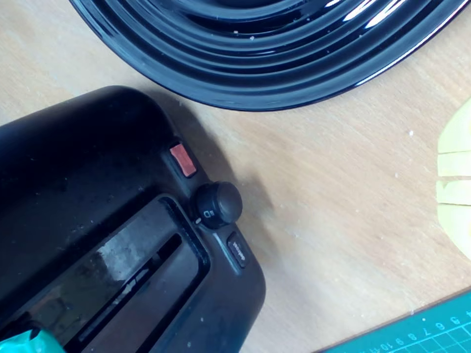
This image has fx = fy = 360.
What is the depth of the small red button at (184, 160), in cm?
28.4
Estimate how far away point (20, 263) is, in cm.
17.9
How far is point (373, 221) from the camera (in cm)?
30.1
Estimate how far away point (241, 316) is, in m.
0.296
